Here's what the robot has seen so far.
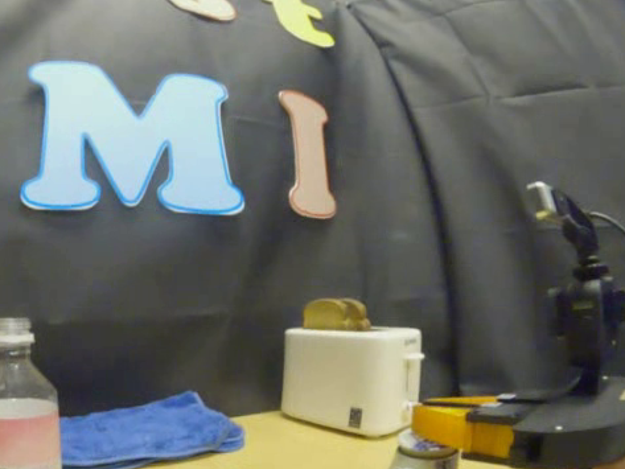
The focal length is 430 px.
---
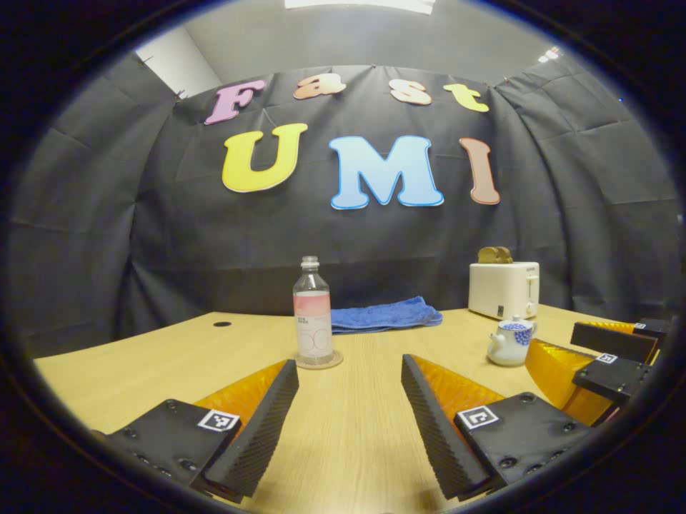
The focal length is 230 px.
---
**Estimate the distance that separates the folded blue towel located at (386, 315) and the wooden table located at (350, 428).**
Approximately 44.5cm.

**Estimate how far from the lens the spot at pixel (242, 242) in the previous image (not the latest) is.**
Approximately 76.0cm.

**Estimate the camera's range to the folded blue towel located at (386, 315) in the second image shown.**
Approximately 61.5cm.

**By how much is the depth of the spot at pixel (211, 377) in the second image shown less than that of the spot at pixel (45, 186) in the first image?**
24.9cm.

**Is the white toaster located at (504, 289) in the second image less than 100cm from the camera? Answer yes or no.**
Yes.

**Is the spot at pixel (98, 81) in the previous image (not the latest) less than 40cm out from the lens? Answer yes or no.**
No.

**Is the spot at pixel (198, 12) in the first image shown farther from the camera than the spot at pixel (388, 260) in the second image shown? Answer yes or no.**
Yes.

